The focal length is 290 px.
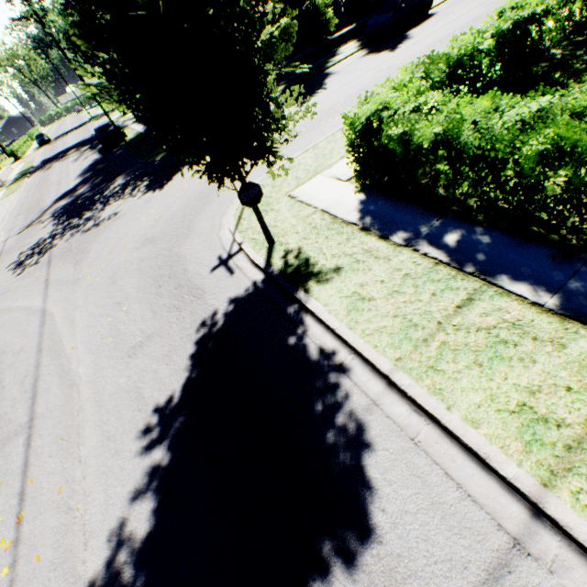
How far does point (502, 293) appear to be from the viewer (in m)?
4.18

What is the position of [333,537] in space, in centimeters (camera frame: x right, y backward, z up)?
(42, -306, -255)

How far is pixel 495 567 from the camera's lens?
2574 mm

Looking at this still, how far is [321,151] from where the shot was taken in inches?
381

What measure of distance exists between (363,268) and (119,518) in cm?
521

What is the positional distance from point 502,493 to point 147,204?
13536 mm

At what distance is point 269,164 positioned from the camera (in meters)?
5.63

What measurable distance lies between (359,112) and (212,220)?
5.13 meters

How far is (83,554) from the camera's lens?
3734mm

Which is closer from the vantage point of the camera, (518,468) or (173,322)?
(518,468)

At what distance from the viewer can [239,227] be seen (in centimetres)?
802

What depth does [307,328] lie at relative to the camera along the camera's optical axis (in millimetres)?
5043

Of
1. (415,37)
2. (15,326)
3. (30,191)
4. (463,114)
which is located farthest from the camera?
(30,191)

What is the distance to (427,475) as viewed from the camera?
3158 millimetres

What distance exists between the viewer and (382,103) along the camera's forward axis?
20.3ft

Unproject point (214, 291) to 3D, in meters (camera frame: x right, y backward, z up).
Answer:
(-1.79, -6.63, 0.05)

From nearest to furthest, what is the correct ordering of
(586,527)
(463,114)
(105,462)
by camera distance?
(586,527)
(105,462)
(463,114)

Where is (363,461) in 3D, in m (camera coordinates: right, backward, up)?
(0.82, -3.44, -1.97)

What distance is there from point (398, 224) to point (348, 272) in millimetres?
1579

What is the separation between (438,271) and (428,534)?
11.5ft

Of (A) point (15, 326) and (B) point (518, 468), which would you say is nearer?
(B) point (518, 468)

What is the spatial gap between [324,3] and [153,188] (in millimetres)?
17938

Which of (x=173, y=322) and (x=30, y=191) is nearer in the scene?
(x=173, y=322)
